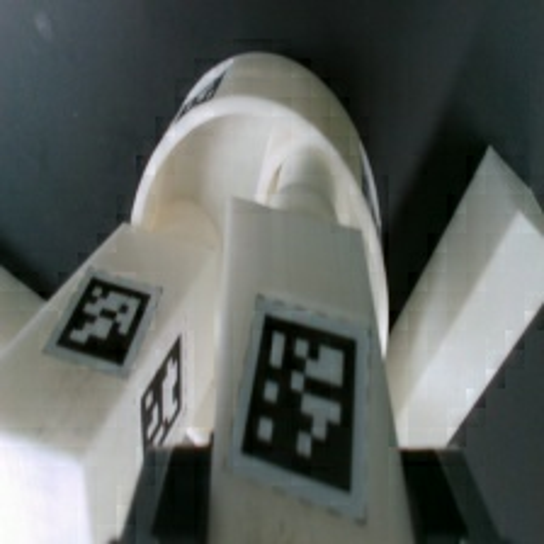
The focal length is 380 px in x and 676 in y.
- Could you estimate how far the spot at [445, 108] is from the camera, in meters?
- The camera is 0.142m from the spot at [445, 108].
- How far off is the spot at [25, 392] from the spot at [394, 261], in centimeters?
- Estimated: 13.4cm.
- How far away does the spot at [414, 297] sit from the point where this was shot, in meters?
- About 0.164m.
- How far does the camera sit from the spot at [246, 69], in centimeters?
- It's 13.3cm away.
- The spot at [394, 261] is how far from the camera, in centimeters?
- 16.5cm, roughly.
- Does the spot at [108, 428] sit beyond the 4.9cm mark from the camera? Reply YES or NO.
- YES
